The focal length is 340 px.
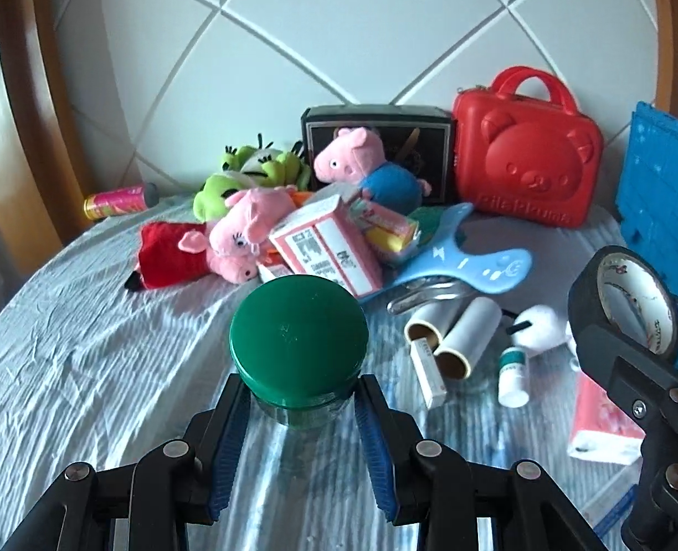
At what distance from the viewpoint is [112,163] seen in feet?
2.422

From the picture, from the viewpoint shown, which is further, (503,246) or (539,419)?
(503,246)

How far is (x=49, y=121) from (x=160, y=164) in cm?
33.5

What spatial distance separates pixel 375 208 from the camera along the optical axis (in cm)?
41.2

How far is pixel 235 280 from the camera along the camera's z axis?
470 mm

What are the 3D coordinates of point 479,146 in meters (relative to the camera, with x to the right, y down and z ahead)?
(0.249, -0.227, 0.534)

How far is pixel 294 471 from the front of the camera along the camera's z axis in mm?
270

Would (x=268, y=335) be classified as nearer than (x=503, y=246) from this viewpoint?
Yes

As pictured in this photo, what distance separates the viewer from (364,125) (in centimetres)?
56.9

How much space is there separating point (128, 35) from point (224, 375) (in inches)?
30.82

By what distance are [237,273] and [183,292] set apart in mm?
90

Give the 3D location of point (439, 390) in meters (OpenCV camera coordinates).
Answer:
(0.099, 0.109, 0.308)

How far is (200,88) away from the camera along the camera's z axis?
2.086 feet

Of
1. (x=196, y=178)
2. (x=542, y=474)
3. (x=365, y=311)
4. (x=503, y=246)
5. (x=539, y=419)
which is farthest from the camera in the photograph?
(x=196, y=178)

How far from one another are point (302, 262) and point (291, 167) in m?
0.278

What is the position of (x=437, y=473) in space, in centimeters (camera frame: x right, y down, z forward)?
(2.5, 4.6, 6.9)

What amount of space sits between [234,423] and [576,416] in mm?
316

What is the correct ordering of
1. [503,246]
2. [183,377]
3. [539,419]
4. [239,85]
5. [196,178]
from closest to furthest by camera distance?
[539,419] → [183,377] → [503,246] → [239,85] → [196,178]

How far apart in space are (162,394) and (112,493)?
322mm

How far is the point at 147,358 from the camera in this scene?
374 millimetres

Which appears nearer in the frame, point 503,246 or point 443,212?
point 443,212

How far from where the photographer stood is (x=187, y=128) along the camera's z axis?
69.5 centimetres

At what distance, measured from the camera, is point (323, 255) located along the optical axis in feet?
1.241
